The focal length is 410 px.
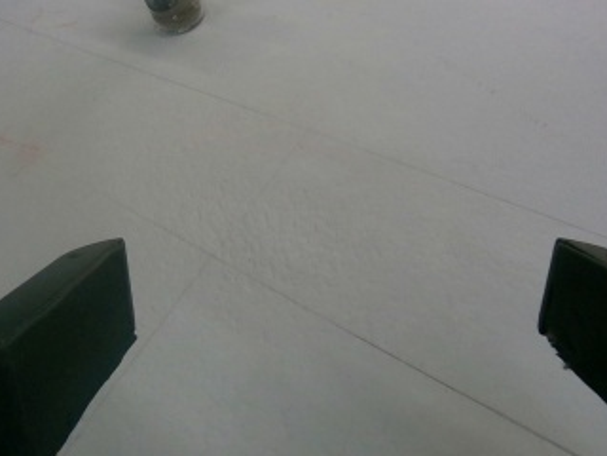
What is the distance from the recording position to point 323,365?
17.1 cm

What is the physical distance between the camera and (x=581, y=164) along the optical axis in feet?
0.677

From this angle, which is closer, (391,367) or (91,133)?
(391,367)

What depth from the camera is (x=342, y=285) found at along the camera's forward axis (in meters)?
0.188

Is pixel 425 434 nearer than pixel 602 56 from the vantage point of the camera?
Yes

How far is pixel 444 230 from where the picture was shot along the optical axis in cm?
19.6

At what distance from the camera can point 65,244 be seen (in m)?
0.219

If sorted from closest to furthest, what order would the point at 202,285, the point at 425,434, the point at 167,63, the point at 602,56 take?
the point at 425,434, the point at 202,285, the point at 602,56, the point at 167,63

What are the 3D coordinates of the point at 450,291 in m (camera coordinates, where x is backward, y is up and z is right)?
(-0.181, -0.028, 0.064)

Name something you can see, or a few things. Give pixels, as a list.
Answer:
- raised green lid [175,12]

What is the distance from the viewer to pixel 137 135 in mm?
254

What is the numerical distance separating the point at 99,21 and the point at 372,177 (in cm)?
26.8

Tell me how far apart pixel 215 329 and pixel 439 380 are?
0.097 meters

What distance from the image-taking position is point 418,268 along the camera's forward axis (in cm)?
18.8

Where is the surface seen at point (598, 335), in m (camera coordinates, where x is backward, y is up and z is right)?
(-0.078, -0.020, 0.056)

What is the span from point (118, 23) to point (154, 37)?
0.137 ft

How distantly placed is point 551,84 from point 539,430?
0.607 feet

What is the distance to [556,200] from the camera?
7.78 inches
